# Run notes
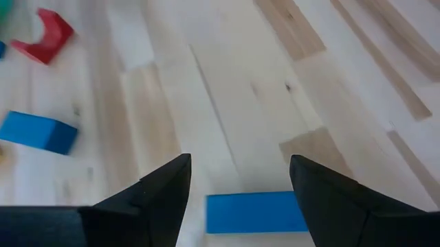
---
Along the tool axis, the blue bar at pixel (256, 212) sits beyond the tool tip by 44 mm.
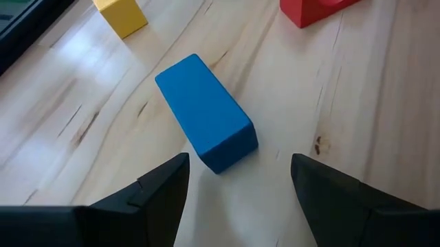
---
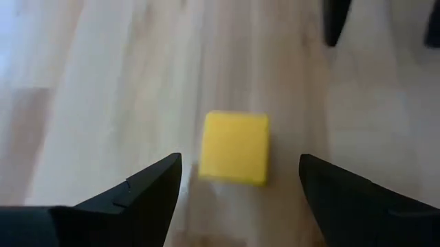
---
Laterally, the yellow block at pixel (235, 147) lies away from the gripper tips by 4 mm to the left.
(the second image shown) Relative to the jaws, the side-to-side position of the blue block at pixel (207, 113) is 17 mm to the left.
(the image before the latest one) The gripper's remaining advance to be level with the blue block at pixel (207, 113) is 8 mm.
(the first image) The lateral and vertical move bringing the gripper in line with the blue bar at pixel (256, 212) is 16 mm to the right and 68 mm down.
